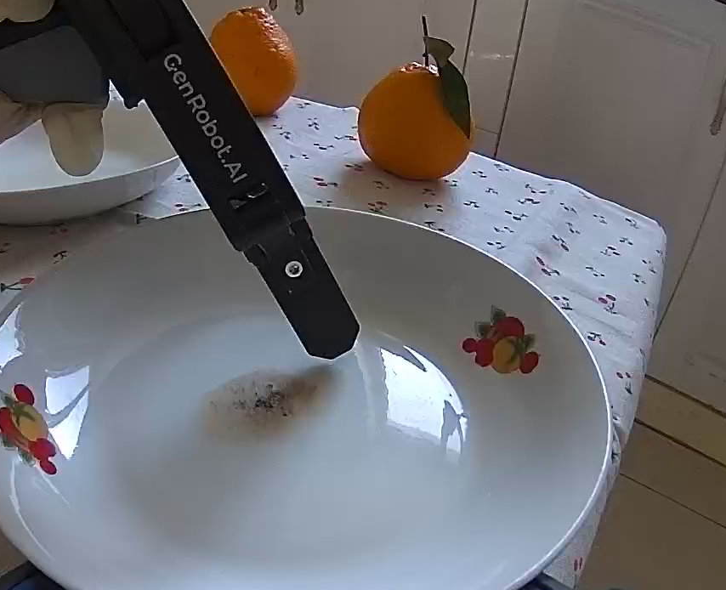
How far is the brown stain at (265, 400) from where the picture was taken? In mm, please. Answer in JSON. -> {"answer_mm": 169}
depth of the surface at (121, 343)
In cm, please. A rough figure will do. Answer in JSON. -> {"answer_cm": 18}
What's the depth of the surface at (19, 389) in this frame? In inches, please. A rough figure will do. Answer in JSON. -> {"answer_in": 5}
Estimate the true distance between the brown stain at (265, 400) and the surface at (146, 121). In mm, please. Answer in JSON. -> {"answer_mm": 303}
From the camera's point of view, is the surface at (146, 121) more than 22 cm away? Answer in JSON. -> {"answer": true}
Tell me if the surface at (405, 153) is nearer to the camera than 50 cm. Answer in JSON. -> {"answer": true}
